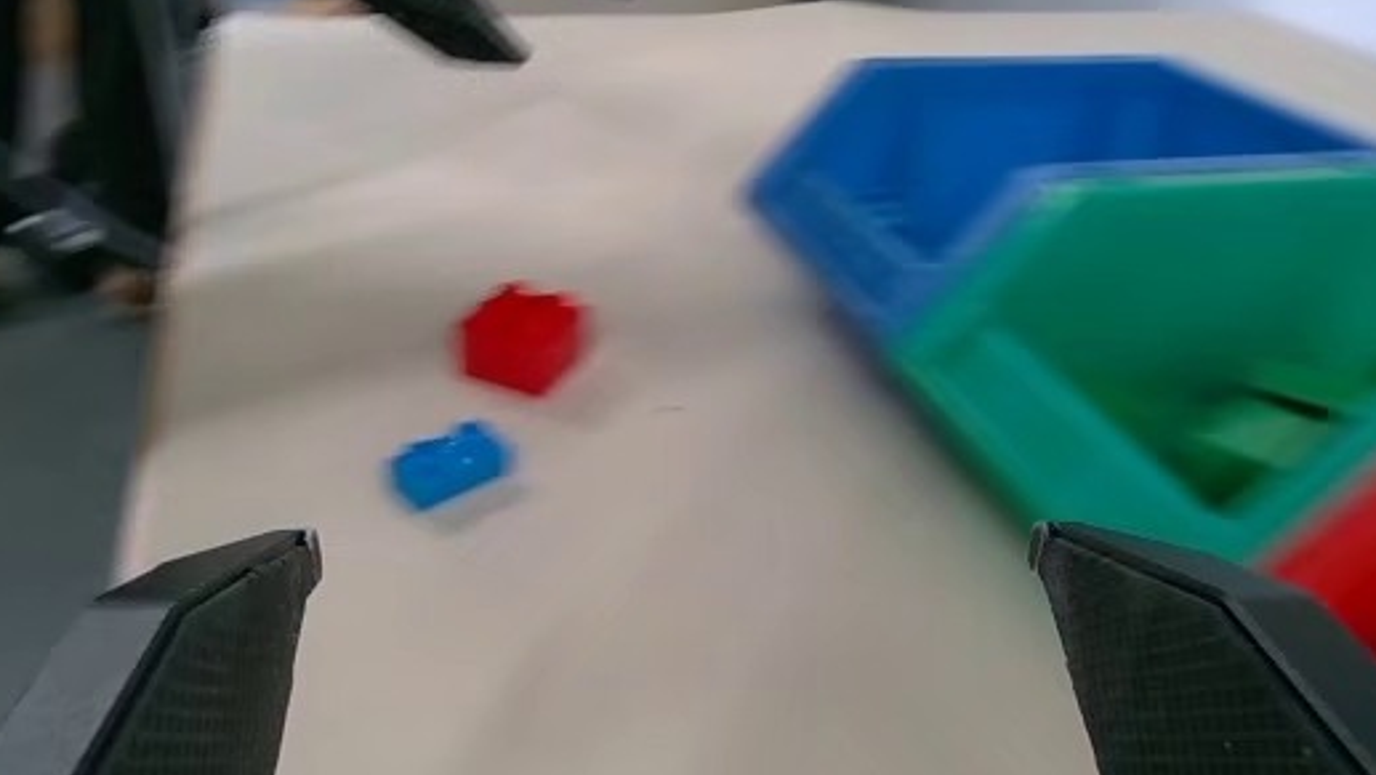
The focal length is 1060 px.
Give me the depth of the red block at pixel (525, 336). 31 centimeters
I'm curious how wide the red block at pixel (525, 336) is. 4 centimeters
